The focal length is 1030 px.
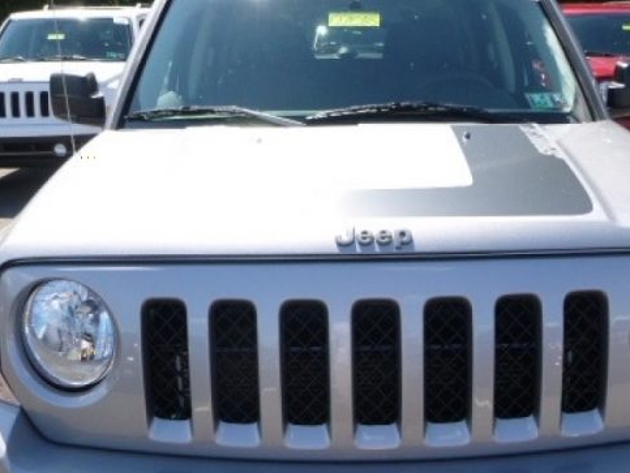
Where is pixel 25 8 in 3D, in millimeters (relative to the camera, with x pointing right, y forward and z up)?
(-8747, 31723, 6885)

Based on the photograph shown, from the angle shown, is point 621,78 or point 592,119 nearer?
point 592,119

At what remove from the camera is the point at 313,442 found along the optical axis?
7.58ft

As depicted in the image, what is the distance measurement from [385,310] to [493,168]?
67 cm

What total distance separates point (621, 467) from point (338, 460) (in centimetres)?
64

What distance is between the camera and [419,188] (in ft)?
8.55

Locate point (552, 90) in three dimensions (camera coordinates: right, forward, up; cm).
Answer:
(86, 375, 53)

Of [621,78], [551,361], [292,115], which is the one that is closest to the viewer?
[551,361]

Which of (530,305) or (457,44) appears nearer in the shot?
(530,305)

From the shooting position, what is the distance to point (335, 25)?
391 centimetres

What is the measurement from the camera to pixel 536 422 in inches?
91.8

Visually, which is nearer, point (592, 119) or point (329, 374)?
point (329, 374)

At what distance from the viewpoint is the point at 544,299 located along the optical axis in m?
2.28

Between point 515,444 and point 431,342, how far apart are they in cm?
31

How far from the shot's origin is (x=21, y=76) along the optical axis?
31.4 ft

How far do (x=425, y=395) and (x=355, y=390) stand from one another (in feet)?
0.55

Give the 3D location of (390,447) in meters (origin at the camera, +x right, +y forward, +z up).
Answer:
(0.17, 2.31, -0.48)

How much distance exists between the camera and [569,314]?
7.69 feet

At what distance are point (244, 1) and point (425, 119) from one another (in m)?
1.04

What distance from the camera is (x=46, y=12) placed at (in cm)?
1146

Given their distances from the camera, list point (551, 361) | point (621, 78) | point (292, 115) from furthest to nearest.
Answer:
point (621, 78), point (292, 115), point (551, 361)

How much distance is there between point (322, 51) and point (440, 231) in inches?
63.9

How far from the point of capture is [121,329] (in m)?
2.31
